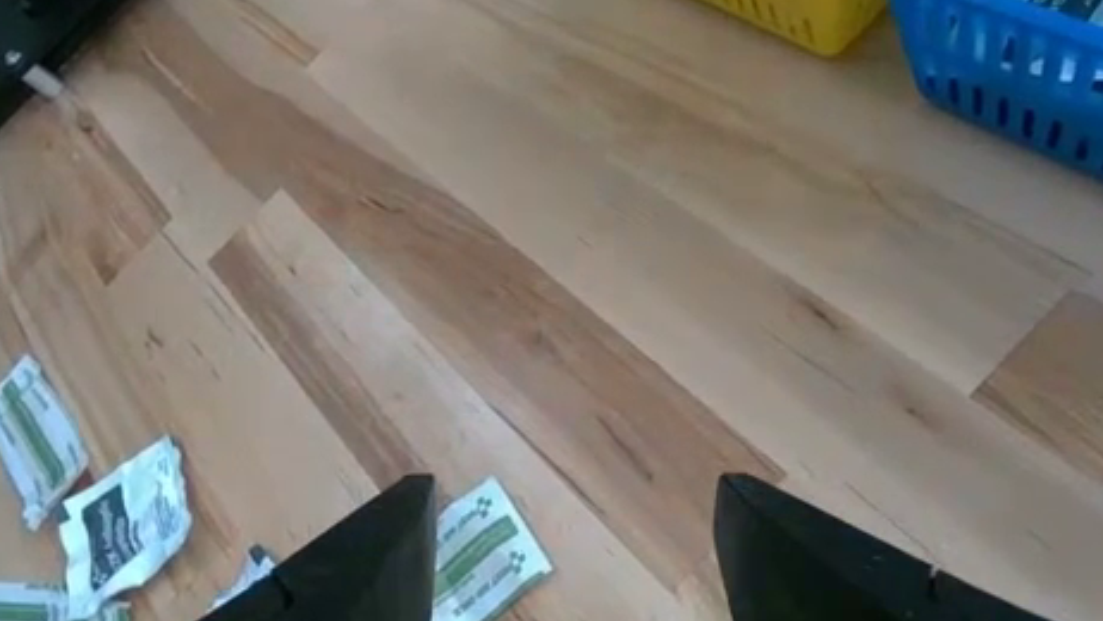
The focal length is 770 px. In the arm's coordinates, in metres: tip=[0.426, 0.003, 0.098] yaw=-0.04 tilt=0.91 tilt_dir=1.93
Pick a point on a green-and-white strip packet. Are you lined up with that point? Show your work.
Green-and-white strip packet: pixel (25, 416)
Where the gripper would land if lowered straight down: (742, 609)
Offset right in the image ≈ -0.290 m
Offset up in the image ≈ 0.096 m
Image right, in the arm's axes = (cos(yaw), sin(yaw)) = (cos(-0.04), sin(-0.04)) = (0.999, -0.040)
Image up, in the arm's axes = (-sin(yaw), cos(yaw)) = (0.040, 0.999)
Move = offset right × image right + offset up × image up = -0.290 × (0.999, -0.040) + 0.096 × (0.040, 0.999) = (-0.286, 0.108) m
Target = tip + move = (0.426, 0.003) + (-0.286, 0.108) = (0.140, 0.111) m
Distance to move = √((-0.286)² + 0.108²) = 0.306 m
Lined up (within 0.02 m)? 0.306 ≥ 0.02, so no
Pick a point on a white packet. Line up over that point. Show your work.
White packet: pixel (125, 526)
Where the gripper would land if lowered straight down: (742, 609)
Offset right in the image ≈ -0.213 m
Offset up in the image ≈ 0.041 m
Image right, in the arm's axes = (cos(yaw), sin(yaw)) = (cos(-0.04), sin(-0.04)) = (0.999, -0.040)
Image up, in the arm's axes = (-sin(yaw), cos(yaw)) = (0.040, 0.999)
Move = offset right × image right + offset up × image up = -0.213 × (0.999, -0.040) + 0.041 × (0.040, 0.999) = (-0.211, 0.049) m
Target = tip + move = (0.426, 0.003) + (-0.211, 0.049) = (0.215, 0.052) m
Distance to move = √((-0.211)² + 0.049²) = 0.217 m
Lined up already (within 0.02 m)? 0.217 ≥ 0.02, so no
